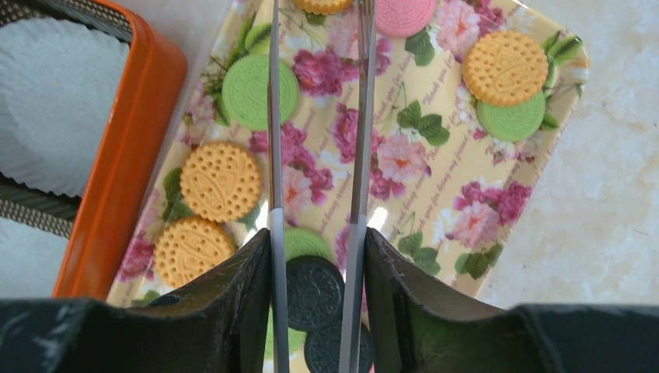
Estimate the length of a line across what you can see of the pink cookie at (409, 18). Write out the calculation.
Real size ≈ 3.3 cm
Opposite edges: (375, 18), (430, 18)
Size in the image = 430 - 375 = 55 px
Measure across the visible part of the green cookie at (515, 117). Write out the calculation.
Real size ≈ 4.2 cm
Opposite edges: (481, 124), (544, 113)
Size in the image = √((544 - 481)² + (124 - 113)²) = 64 px
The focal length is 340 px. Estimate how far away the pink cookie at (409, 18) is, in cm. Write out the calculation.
Depth = focal length × real size / size in the image = 340 × 3.3 / 55 = 20.4 cm
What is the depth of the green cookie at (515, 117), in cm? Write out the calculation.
Depth = focal length × real size / size in the image = 340 × 4.2 / 64 = 22.3 cm
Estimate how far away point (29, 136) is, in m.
0.20
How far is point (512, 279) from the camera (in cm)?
24.1
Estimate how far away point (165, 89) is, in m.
0.18
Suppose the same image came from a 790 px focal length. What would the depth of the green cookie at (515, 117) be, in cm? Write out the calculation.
Depth = focal length × real size / size in the image = 790 × 4.2 / 64 = 51.8 cm
